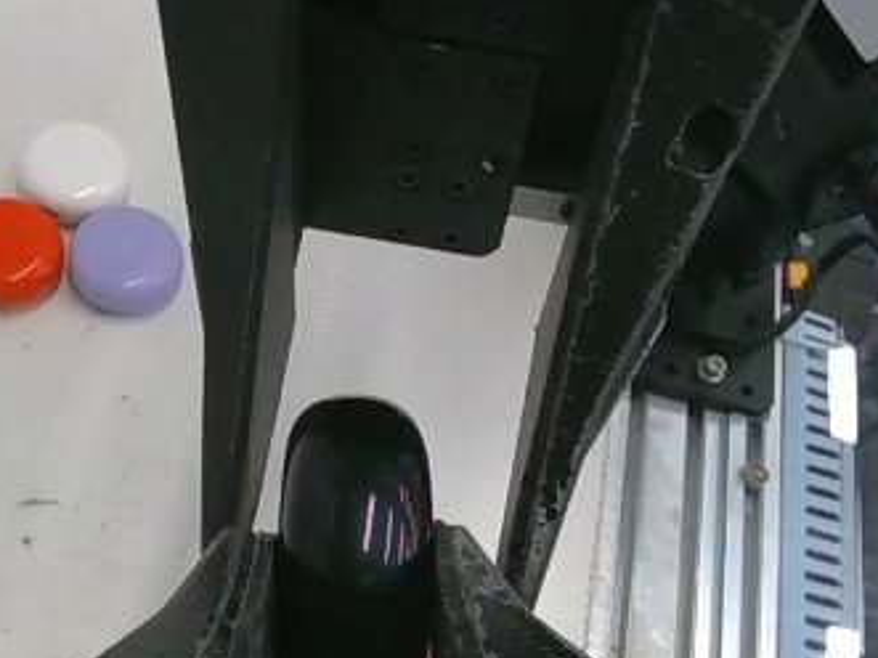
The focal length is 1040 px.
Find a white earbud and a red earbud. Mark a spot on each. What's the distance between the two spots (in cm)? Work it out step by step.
White earbud: pixel (75, 168), depth: about 45.5 cm
Red earbud: pixel (3, 253), depth: about 43.2 cm
Gap in the image plane: about 4.7 cm
Depth gap = 45.5 - 43.2 = 2.3 cm
Total distance = sqrt(gap in the image plane^2 + depth gap^2) = sqrt(4.7^2 + 2.3^2) = 5.2 cm
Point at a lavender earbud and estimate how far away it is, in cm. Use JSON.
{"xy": [128, 261], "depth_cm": 44.2}
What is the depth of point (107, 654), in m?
0.097
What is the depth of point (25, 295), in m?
0.435
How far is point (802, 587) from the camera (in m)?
0.470
